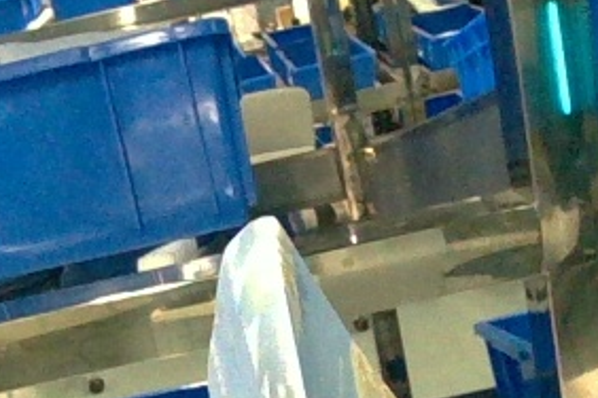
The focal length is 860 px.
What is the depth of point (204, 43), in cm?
71.8
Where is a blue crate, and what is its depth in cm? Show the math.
Pixel: (75, 155)
Endpoints: (26, 61), (70, 264)
Span in the image = √((70 - 26)² + (264 - 61)²) = 208 px
Actual span ≈ 17.4 cm
Depth = focal length · actual span / span in the image = 860 · 17.4 / 208 = 71.9 cm
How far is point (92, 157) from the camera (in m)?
0.724
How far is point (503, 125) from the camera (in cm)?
43.3
